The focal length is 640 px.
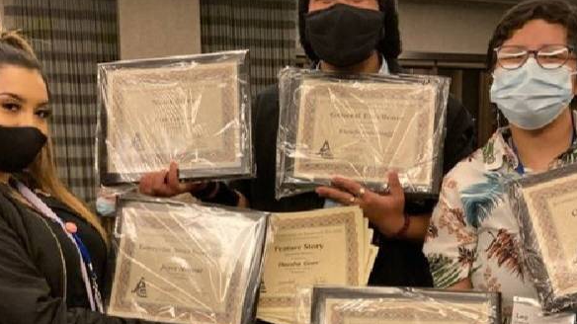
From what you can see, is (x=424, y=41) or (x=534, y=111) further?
(x=424, y=41)

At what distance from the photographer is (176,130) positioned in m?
1.14

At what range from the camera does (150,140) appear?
1151 mm

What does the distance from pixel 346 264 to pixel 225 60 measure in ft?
1.37

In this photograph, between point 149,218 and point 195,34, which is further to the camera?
point 195,34

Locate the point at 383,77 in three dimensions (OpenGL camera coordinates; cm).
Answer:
(17, 15, -114)

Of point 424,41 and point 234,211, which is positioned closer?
point 234,211

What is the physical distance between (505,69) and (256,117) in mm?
501

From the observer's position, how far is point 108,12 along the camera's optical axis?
182 inches

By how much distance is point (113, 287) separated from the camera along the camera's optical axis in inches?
43.9

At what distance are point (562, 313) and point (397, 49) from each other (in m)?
0.59

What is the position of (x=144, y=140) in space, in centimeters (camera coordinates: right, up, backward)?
(-26, 4, -115)

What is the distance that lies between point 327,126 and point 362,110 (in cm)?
7

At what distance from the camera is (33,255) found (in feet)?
3.45

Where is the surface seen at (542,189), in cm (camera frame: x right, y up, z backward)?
(39, -4, -97)

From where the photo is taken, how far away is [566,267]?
951 millimetres

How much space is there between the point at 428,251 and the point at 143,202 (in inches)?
19.7

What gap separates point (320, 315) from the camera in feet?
3.36

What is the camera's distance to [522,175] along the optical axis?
1020mm

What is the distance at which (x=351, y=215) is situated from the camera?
1.10 meters

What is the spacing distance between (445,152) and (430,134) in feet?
0.44
